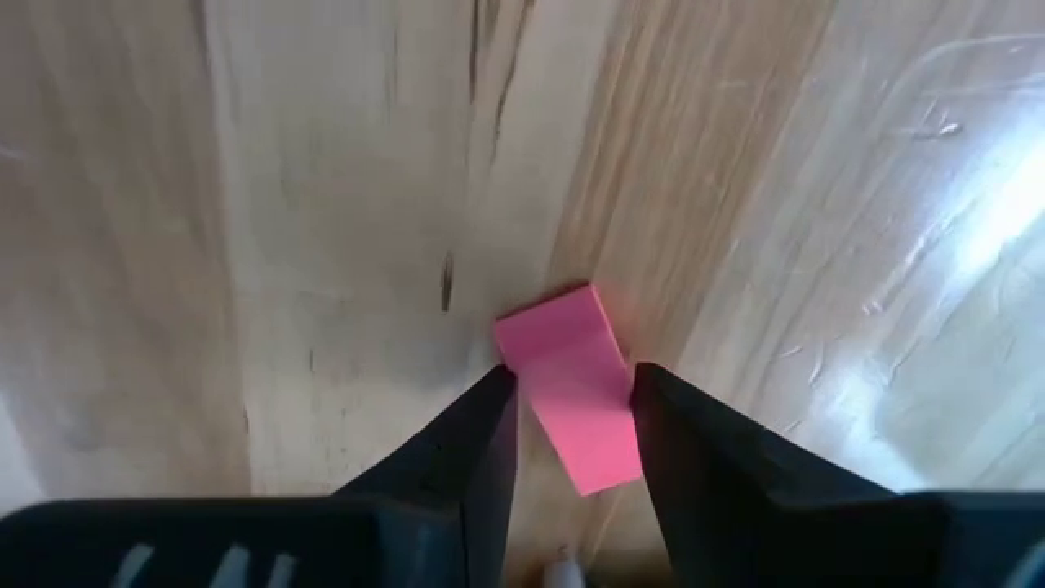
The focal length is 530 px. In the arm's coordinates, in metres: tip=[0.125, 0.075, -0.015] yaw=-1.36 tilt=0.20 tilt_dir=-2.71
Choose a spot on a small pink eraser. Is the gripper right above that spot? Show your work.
Small pink eraser: at (557, 342)
Where the gripper would land: (583, 385)
Gap right in the picture: about -0.005 m
Gap up in the picture: about 0.013 m
Picture right, in the arm's axes = (cos(yaw), sin(yaw)) = (cos(-1.36), sin(-1.36)) = (0.209, -0.978)
Picture up, in the arm's axes = (-sin(yaw), cos(yaw)) = (0.978, 0.209)
Move = gap right * picture right + gap up * picture up = -0.005 * (0.209, -0.978) + 0.013 * (0.978, 0.209) = (0.012, 0.008) m
Goal = tip + move = (0.125, 0.075) + (0.012, 0.008) = (0.137, 0.083) m
Distance to move = sqrt(0.012^2 + 0.008^2) = 0.014 m
Lined up (within 0.02 m)? 0.014 < 0.02, so yes
